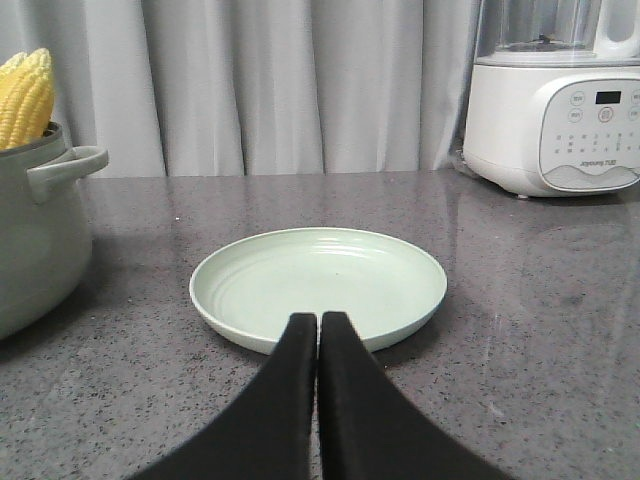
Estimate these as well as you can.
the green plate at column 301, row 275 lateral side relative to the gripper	left
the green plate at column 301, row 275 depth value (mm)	429
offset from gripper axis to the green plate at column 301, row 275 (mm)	17 to the left, 123 down
